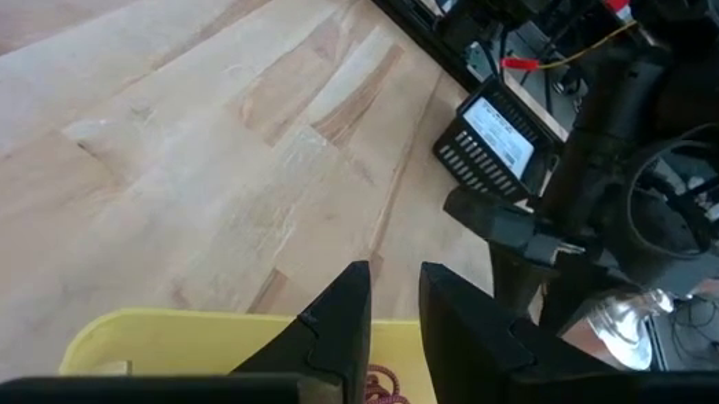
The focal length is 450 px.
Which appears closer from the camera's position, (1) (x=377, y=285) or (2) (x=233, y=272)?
(2) (x=233, y=272)

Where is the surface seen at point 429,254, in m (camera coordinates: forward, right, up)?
(0.363, 0.057, -0.043)

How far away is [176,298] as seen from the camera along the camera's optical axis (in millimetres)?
221

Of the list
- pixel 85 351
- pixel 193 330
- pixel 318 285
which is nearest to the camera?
pixel 85 351

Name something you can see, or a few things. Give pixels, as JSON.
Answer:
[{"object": "maroon tie", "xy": [384, 397]}]

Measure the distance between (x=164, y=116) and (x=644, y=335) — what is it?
0.471m

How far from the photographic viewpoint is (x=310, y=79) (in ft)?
1.271

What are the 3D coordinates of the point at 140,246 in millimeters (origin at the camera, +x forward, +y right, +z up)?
(223, -109, -22)

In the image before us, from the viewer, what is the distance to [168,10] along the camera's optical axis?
323mm

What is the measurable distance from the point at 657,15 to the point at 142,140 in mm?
308

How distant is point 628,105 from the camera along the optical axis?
26.8cm

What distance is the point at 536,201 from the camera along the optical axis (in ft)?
1.123

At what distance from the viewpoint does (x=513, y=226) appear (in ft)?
0.866

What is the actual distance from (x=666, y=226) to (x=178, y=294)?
26.4 cm

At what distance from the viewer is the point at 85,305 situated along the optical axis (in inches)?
7.66

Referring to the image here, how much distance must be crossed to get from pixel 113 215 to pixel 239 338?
104 mm

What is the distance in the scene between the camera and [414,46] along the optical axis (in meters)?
0.564

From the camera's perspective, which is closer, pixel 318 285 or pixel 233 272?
pixel 233 272
